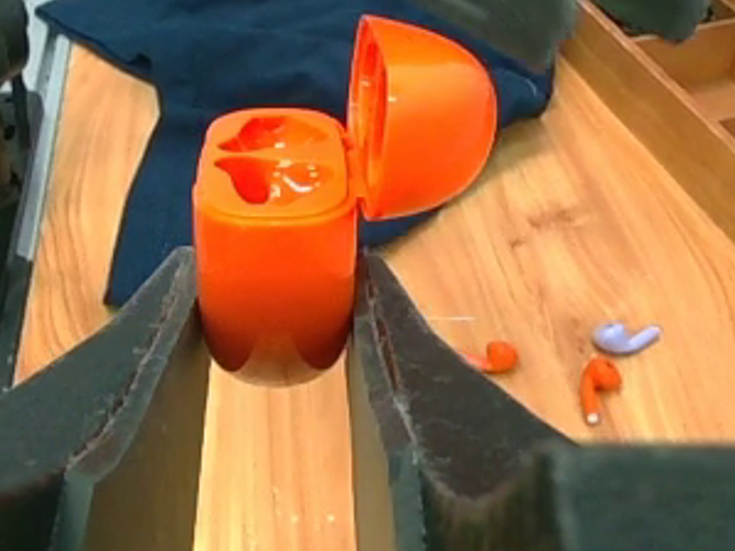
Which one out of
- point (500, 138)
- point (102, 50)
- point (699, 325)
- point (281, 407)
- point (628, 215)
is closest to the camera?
point (281, 407)

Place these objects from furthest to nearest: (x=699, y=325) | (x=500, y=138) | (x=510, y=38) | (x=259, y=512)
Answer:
(x=500, y=138), (x=699, y=325), (x=259, y=512), (x=510, y=38)

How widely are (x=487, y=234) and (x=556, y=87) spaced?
0.152 m

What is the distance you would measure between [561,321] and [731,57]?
24.7 cm

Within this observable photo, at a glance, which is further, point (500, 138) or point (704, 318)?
point (500, 138)

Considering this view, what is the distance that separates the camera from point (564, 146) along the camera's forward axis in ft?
1.894

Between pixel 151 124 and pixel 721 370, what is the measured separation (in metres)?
0.354

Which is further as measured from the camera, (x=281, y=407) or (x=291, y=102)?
(x=291, y=102)

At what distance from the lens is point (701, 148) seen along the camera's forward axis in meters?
0.528

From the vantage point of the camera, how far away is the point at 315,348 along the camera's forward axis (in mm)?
122

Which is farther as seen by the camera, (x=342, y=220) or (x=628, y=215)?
(x=628, y=215)

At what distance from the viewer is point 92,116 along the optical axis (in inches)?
23.33

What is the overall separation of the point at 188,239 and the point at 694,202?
28.1 cm

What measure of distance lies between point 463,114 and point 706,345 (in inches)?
15.39

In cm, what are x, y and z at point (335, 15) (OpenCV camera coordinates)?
(-2.2, -18.0, 64.7)

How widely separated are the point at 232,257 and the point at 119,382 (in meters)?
0.025

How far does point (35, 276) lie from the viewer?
496mm

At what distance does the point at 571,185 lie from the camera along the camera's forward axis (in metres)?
0.552

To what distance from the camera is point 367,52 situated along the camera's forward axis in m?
0.124

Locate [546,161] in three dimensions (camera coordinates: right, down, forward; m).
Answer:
(0.106, -0.068, 0.568)

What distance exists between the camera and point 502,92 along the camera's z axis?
554 millimetres

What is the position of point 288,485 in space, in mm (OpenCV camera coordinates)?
(-34, 87, 415)

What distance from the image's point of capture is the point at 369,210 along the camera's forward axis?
0.387 ft
